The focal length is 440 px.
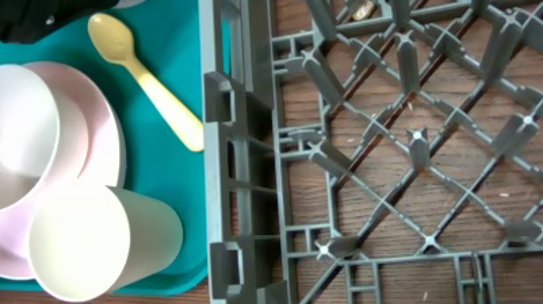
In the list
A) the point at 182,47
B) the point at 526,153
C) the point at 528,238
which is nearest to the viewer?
the point at 528,238

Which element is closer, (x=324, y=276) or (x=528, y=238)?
(x=528, y=238)

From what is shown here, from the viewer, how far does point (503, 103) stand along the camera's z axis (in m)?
0.287

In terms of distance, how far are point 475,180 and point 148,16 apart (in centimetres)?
30.1

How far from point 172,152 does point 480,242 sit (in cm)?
24.2

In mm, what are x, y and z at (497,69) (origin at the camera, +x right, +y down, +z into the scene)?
(140, -51, 261)

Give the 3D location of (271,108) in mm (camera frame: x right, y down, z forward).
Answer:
(1, -31, 324)

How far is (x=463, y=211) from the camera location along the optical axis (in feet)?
0.923

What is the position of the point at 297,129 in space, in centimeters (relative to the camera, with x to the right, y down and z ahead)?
(2.0, -1.7, 32.2)

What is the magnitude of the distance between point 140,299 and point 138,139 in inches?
5.16

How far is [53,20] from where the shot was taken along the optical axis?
29.6 centimetres

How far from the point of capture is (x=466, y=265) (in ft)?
0.893

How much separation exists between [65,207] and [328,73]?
18.8cm

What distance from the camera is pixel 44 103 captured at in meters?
0.410

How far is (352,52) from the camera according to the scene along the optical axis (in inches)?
12.90

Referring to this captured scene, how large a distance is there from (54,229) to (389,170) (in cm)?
22.5

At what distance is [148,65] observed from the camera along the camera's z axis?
389 millimetres

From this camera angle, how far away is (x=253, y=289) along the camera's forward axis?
0.257 meters

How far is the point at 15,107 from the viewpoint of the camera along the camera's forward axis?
16.42 inches

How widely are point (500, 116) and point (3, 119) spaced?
1.371 ft

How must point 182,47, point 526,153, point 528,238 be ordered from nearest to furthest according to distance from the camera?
point 528,238, point 526,153, point 182,47

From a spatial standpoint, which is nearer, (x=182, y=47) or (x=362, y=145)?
(x=362, y=145)

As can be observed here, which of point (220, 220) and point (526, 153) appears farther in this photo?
point (526, 153)
